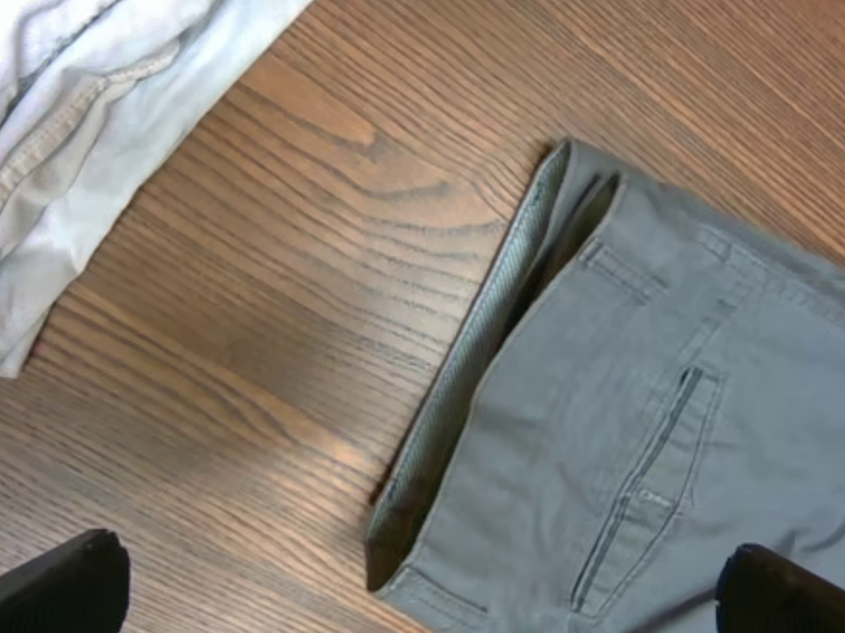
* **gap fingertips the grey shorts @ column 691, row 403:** 26.4 cm.
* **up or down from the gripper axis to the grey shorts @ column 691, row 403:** Down.
